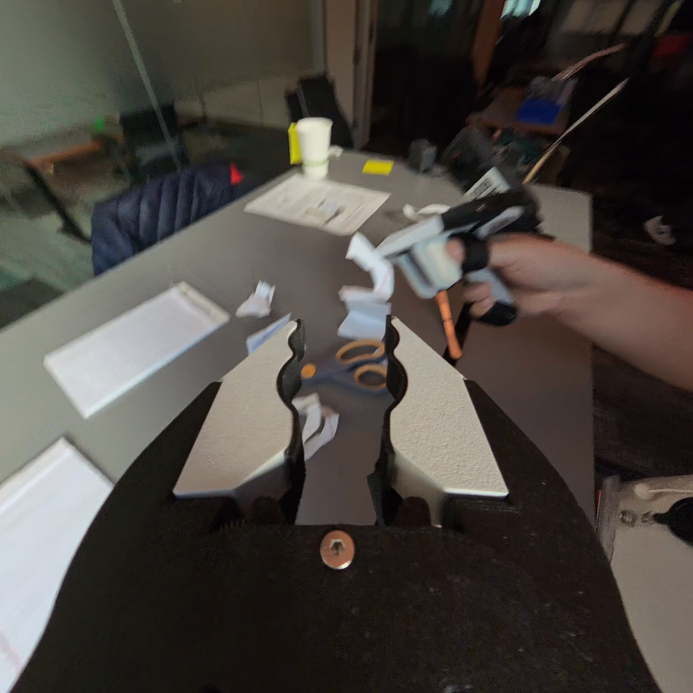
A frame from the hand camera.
### Say how far the spot at (175,223) is from the spot at (557,14).
1: 617.8 centimeters
2: 913.6 centimeters
1: 617.8 centimeters

### How much distance separates the camera from the spot at (410,174)?
1: 81.4 centimeters
2: 142.9 centimeters
3: 46.4 centimeters
1: 81.4 centimeters

### The spot at (650,475): how much farther than the spot at (345,458)?
1: 64.0 centimeters
2: 97.8 centimeters
2: 97.8 centimeters

### the camera and the spot at (557,14) less than 820 centimeters apart?
1: No
2: Yes
2: Yes

### How far off is the spot at (540,304) from whoever took this picture?
1: 56.0 centimeters
2: 26.6 centimeters
2: 26.6 centimeters

### the spot at (175,223) further from lens than the spot at (239,20)
1: Yes
2: No
2: No

